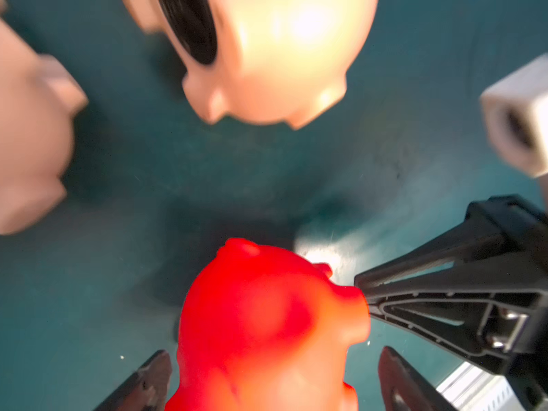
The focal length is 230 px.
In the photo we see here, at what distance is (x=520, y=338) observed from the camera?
0.120 m

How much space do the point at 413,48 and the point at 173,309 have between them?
300mm

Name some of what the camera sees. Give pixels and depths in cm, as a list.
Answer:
- red piggy bank (267,320): 10.1 cm

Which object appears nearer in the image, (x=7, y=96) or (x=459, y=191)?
(x=7, y=96)

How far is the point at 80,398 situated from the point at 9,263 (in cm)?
10.6

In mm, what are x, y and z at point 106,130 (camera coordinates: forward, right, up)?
(150, -109, 45)

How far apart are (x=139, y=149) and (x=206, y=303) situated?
10.9cm

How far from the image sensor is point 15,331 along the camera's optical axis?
14.8cm

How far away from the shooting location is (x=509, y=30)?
0.252 m

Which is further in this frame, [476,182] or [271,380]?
[476,182]

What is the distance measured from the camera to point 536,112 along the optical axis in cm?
7.9

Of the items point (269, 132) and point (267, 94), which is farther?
point (269, 132)

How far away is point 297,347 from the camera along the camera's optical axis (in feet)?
0.317

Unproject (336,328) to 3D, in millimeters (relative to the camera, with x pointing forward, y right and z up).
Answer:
(105, 29, -54)

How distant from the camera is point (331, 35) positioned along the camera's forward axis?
95 millimetres

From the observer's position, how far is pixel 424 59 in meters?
0.222

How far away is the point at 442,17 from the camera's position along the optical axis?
222mm

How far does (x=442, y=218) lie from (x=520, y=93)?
20.7 cm
